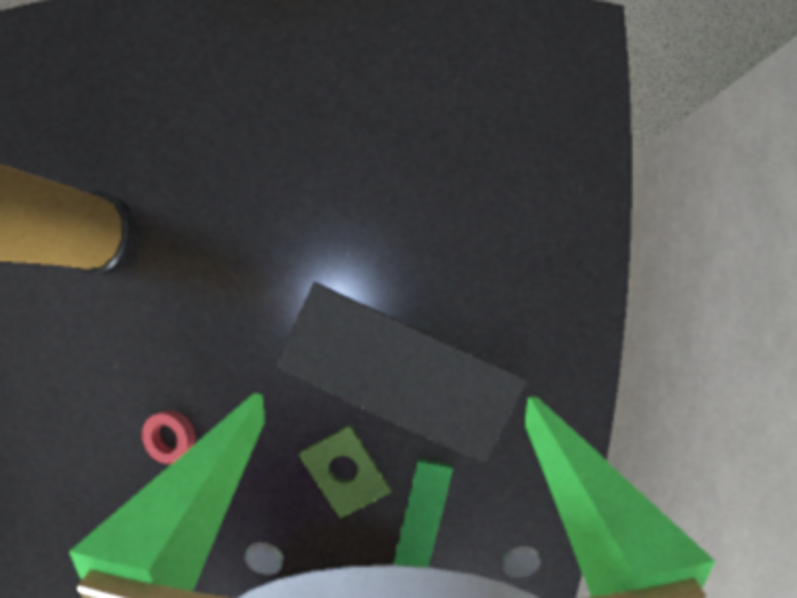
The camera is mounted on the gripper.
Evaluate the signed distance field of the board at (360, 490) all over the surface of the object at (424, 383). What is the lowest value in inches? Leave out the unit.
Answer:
0.9
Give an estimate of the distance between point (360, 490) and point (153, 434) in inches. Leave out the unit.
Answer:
8.7
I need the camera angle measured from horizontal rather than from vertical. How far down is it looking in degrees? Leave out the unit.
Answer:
88
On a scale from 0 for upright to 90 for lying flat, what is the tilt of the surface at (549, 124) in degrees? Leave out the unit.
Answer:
90
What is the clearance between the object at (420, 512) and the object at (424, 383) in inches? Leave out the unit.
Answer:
0.8
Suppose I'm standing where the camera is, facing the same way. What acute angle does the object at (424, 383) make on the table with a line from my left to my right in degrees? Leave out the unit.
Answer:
25
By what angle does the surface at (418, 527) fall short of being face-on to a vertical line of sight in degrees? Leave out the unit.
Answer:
1
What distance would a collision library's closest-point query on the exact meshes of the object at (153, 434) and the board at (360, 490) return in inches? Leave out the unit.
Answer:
4.5
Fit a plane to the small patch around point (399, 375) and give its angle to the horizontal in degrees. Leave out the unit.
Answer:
0
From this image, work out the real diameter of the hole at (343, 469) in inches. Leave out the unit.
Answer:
1.2
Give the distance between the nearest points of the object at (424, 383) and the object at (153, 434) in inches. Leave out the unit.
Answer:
4.8
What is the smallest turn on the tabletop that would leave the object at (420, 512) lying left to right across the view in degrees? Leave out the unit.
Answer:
79
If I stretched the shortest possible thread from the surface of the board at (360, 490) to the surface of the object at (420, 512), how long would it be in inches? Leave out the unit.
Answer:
0.7
